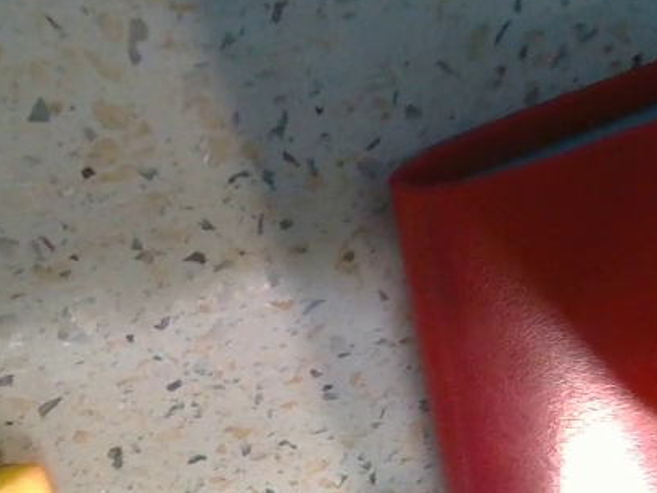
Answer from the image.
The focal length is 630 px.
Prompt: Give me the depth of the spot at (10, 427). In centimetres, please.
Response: 8.9

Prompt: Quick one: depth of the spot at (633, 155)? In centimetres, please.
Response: 8.8

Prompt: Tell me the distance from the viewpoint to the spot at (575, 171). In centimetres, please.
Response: 8.7

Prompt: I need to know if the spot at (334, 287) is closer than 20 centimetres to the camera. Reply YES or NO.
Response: YES

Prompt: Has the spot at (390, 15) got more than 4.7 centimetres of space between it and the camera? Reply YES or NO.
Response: YES

